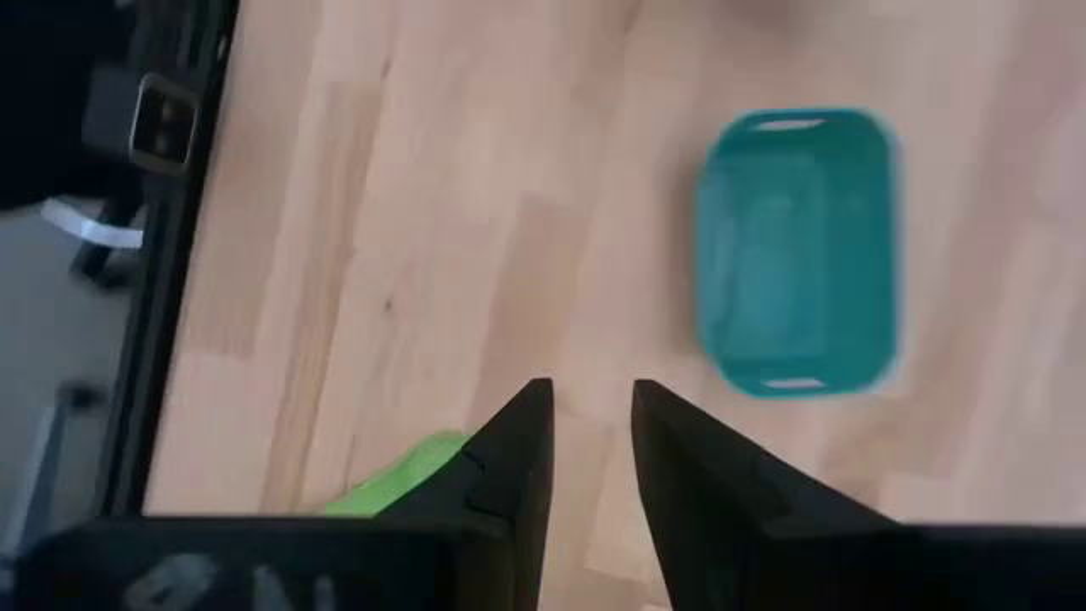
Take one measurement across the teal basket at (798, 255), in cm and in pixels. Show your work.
Real size ~ 11.1 cm
Edges: (693, 253), (896, 253)
Apparent size = 896 - 693 = 203 px
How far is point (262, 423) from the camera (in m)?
0.344
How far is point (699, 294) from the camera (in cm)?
32.7
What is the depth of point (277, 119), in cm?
32.9
